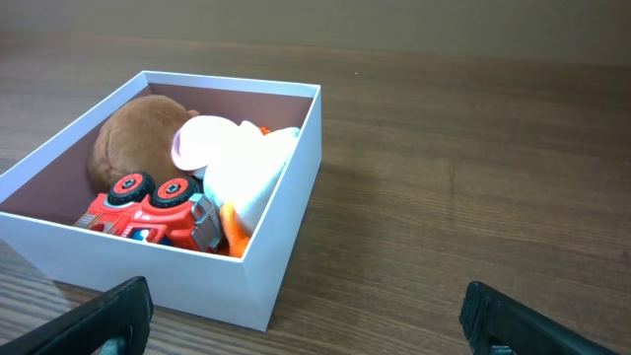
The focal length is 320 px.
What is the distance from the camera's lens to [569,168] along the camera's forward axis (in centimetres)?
34.0

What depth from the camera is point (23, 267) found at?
0.875 ft

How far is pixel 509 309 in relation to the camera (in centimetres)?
7.4

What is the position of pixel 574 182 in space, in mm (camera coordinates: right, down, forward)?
(268, 7, 324)

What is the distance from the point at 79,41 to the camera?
25.63 inches

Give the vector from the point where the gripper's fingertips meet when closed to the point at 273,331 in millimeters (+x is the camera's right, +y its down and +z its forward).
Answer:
(-27, 75, 130)

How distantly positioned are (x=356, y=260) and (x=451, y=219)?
10.0cm

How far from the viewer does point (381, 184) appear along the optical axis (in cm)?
32.8

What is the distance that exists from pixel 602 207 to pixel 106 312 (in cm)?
39.3

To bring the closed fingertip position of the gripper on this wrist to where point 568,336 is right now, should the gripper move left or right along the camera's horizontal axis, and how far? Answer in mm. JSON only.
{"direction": "right", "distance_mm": 50}

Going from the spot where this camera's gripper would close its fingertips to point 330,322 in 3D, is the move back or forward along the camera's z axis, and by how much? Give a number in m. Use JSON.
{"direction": "forward", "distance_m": 0.133}

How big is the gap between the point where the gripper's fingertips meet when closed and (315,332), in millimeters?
149

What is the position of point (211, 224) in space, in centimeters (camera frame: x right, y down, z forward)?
(-7.4, 3.5, 23.4)

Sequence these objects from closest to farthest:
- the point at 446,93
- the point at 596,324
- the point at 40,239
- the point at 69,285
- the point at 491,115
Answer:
the point at 40,239, the point at 596,324, the point at 69,285, the point at 491,115, the point at 446,93

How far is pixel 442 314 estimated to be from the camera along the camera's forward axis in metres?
0.230

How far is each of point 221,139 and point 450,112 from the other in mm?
301

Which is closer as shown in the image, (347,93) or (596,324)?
(596,324)

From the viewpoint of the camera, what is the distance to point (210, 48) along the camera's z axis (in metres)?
0.601

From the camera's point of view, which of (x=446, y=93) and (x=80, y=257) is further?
(x=446, y=93)

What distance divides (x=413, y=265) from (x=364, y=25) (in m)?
0.447

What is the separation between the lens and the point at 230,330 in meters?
0.226

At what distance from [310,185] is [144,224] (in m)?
0.146

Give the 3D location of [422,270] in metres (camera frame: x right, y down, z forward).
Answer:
(0.088, 0.076, 0.257)

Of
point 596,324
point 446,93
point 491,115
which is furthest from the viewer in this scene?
point 446,93

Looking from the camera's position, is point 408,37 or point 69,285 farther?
point 408,37

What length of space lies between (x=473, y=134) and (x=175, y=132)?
0.334m

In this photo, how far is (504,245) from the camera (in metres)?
0.272
